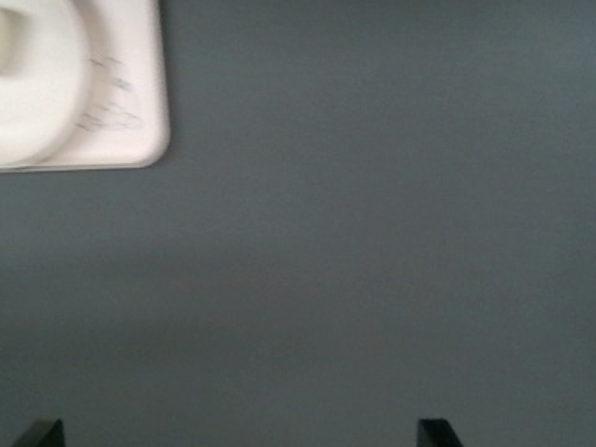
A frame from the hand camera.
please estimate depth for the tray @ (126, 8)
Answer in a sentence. The range from the camera to the tray @ (126, 8) is 20.9 inches.
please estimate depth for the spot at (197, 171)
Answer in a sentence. The range from the camera to the spot at (197, 171) is 21.9 inches.
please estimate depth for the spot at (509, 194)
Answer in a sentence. The range from the camera to the spot at (509, 194) is 21.0 inches.
